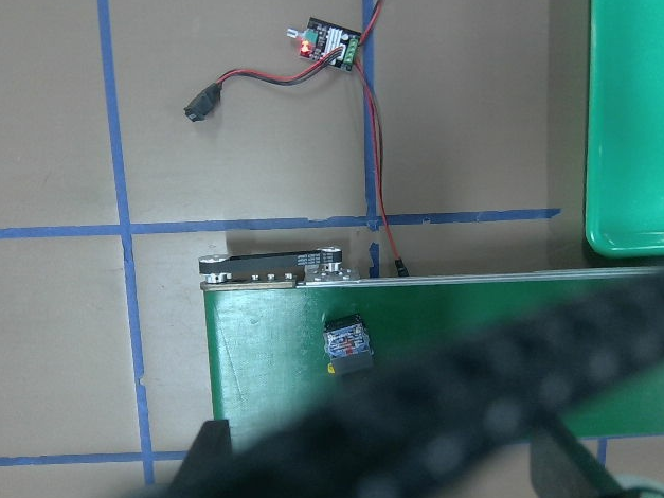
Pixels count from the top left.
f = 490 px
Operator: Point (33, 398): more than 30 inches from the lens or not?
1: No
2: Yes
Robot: 1
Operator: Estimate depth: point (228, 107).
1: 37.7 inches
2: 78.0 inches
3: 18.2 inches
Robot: 3
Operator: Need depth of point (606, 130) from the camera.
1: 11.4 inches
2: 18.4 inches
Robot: 2
